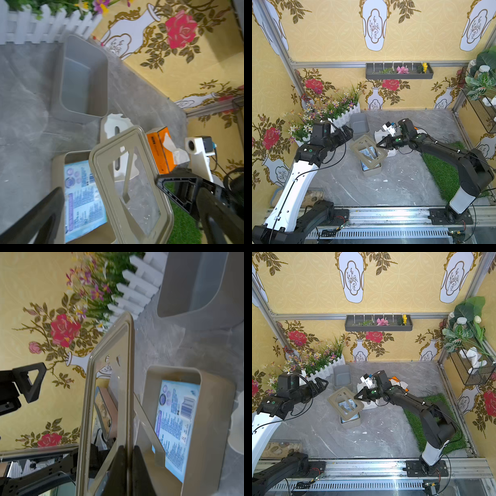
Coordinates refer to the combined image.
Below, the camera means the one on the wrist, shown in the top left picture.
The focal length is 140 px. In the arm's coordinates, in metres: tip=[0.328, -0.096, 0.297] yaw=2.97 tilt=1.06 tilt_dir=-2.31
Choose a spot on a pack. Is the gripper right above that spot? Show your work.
Pack: at (82, 196)
Going straight down, the gripper lands at: (35, 180)
Offset right in the picture ≈ 0.084 m
Offset up in the picture ≈ -0.031 m
Picture right, in the arm's axes = (cos(yaw), sin(yaw)) = (cos(2.97), sin(2.97)) = (-0.985, 0.171)
Picture up, in the arm's axes = (-sin(yaw), cos(yaw)) = (-0.171, -0.985)
Move = offset right · picture right + offset up · picture up = 0.084 · (-0.985, 0.171) + (-0.031) · (-0.171, -0.985) = (-0.077, 0.045) m
New position = tip + move = (0.328, -0.096) + (-0.077, 0.045) = (0.251, -0.051) m
Length of the move = √((-0.077)² + 0.045²) = 0.089 m
Lined up (within 0.02 m)? 0.089 ≥ 0.02, so no
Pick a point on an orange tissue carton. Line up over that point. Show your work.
Orange tissue carton: at (159, 152)
Going straight down, the gripper lands at: (35, 180)
Offset right in the picture ≈ 0.364 m
Offset up in the picture ≈ 0.081 m
Picture right, in the arm's axes = (cos(yaw), sin(yaw)) = (cos(2.97), sin(2.97)) = (-0.985, 0.171)
Picture up, in the arm's axes = (-sin(yaw), cos(yaw)) = (-0.171, -0.985)
Move = offset right · picture right + offset up · picture up = 0.364 · (-0.985, 0.171) + 0.081 · (-0.171, -0.985) = (-0.372, -0.018) m
New position = tip + move = (0.328, -0.096) + (-0.372, -0.018) = (-0.044, -0.114) m
Length of the move = √((-0.372)² + (-0.018)²) = 0.372 m
Already lined up (within 0.02 m)? 0.372 ≥ 0.02, so no
